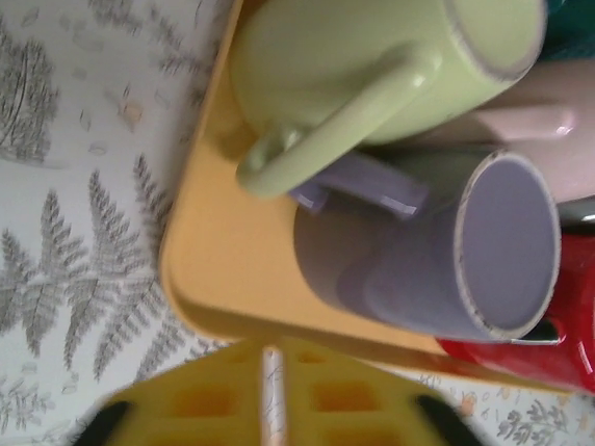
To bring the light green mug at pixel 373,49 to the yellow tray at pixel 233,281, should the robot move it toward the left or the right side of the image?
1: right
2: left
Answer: 2: left
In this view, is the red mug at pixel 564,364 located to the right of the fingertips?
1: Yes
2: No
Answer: 1: Yes
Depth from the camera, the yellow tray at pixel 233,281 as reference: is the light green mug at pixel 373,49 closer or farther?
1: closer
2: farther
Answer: 1: closer
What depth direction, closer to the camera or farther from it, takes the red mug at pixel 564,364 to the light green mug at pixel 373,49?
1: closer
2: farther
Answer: 1: closer
